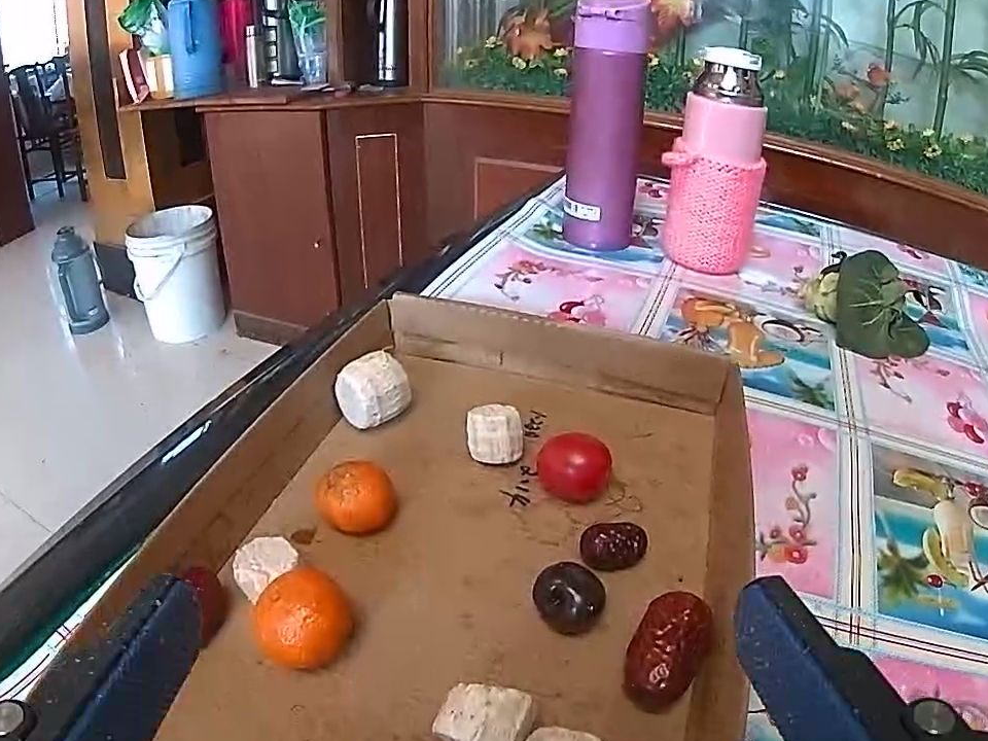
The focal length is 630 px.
1. Give the 3D distance separating the tomato at (572, 465) and the tray at (719, 525).
7.1 centimetres
2. How wide is the tomato where the fingers would close on it?
3.4 centimetres
